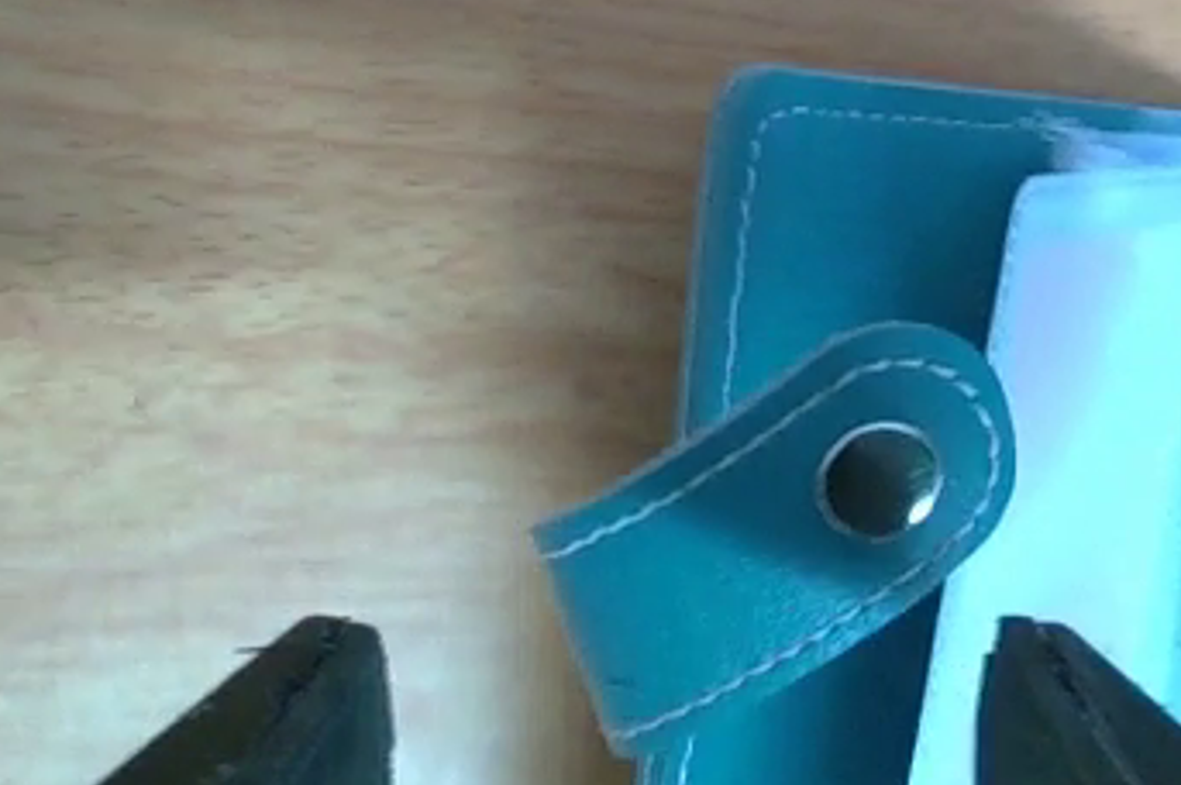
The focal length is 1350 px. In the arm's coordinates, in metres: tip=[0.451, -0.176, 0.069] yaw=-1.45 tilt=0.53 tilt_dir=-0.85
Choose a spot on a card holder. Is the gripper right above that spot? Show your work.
Card holder: at (748, 631)
Going straight down, the gripper lands at: (617, 622)
Offset right in the image ≈ 0.009 m
Offset up in the image ≈ -0.001 m
Image right, in the arm's axes = (cos(yaw), sin(yaw)) = (cos(-1.45), sin(-1.45)) = (0.121, -0.993)
Image up, in the arm's axes = (-sin(yaw), cos(yaw)) = (0.993, 0.121)
Move = offset right · image right + offset up · image up = 0.009 · (0.121, -0.993) + (-0.001) · (0.993, 0.121) = (0.000, -0.009) m
Goal = tip + move = (0.451, -0.176) + (0.000, -0.009) = (0.451, -0.185) m
Distance to move = √(0.000² + (-0.009)²) = 0.009 m
Lined up (within 0.02 m)? 0.009 < 0.02, so yes
